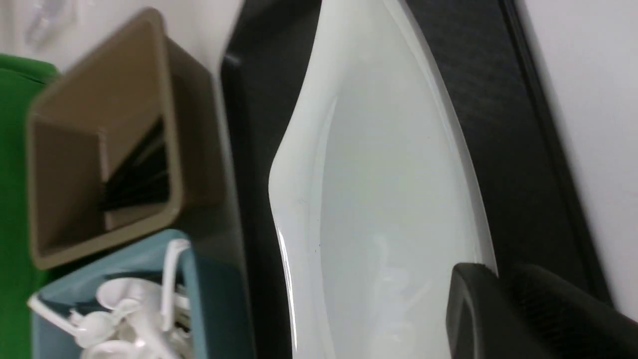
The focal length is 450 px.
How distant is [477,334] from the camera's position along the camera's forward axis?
0.091 m

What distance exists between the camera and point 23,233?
1.931 feet

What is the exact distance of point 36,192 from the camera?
23.11 inches

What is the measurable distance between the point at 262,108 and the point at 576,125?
30.4 centimetres

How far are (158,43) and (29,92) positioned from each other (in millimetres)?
325

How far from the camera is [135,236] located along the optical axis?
452mm

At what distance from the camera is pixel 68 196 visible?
0.614m

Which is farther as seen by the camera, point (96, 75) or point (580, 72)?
point (96, 75)

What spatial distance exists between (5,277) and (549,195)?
23.92 inches

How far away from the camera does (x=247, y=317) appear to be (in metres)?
0.464

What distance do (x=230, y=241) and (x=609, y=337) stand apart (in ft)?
1.467

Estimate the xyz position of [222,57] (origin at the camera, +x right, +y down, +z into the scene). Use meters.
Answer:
(-0.112, -0.147, 0.518)

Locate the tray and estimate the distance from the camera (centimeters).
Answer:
[478,99], 34.9 centimeters

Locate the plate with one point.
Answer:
(389, 174)

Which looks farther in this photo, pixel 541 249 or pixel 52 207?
pixel 52 207

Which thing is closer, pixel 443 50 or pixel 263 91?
pixel 443 50

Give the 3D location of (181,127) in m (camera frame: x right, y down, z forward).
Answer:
(-0.143, -0.059, 0.464)

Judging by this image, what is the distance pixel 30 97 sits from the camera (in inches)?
25.98

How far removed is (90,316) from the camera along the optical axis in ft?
1.759
